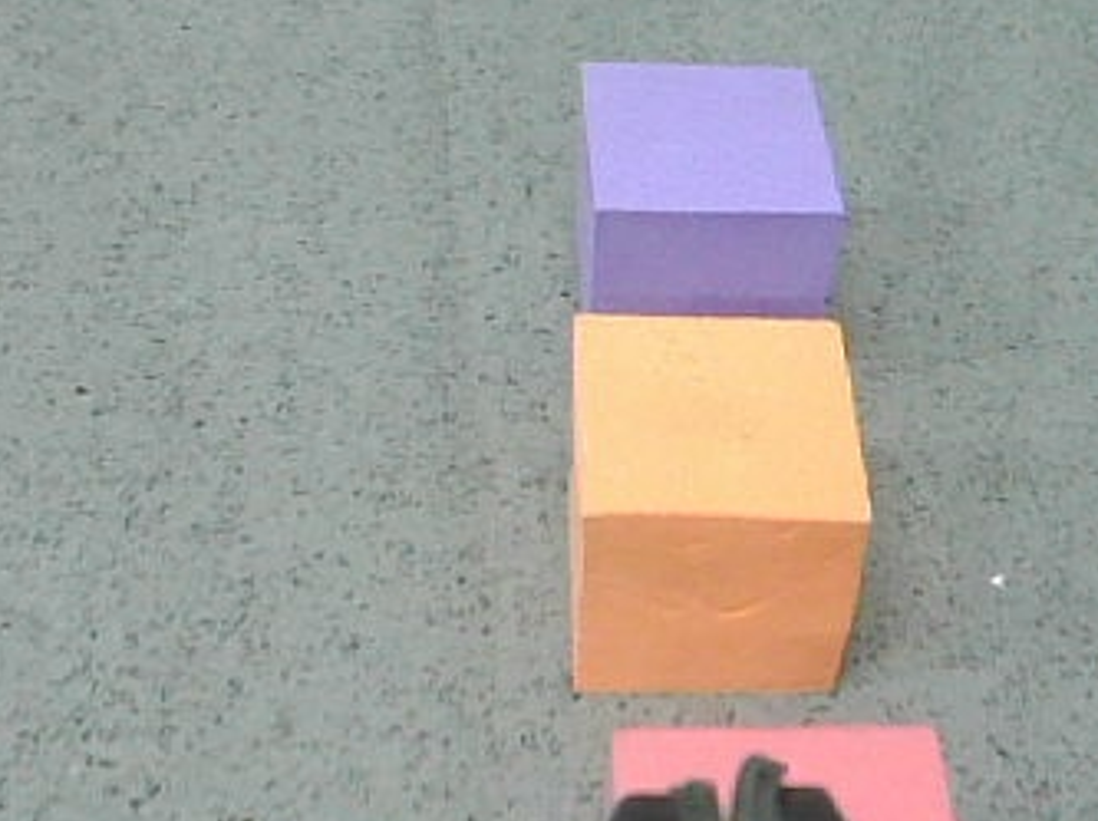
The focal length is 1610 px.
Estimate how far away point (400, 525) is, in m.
0.39
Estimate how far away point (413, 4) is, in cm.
53.4
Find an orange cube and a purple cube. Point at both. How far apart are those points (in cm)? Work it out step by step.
Orange cube: pixel (723, 512), depth ≈ 31.8 cm
Purple cube: pixel (707, 176), depth ≈ 39.2 cm
Gap across the image ≈ 8.2 cm
Depth gap = 39.2 − 31.8 = 7.4 cm
Distance = √(gap across the image² + depth gap²) = √(8.2² + 7.4²) = 11.0 cm
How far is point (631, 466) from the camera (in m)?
0.32
